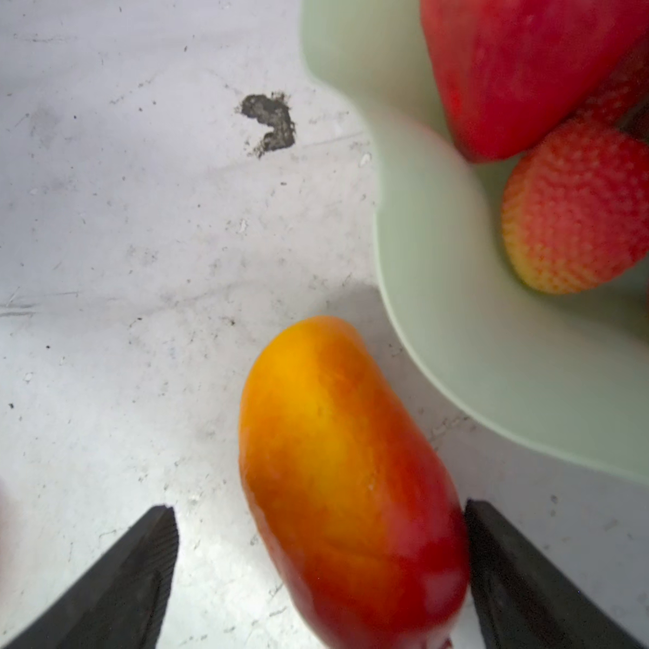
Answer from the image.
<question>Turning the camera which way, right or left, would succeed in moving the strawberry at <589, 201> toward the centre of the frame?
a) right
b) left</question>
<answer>a)</answer>
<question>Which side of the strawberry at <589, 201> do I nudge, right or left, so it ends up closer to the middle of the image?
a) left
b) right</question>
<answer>b)</answer>
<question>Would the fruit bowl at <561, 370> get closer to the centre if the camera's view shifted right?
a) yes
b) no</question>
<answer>a)</answer>
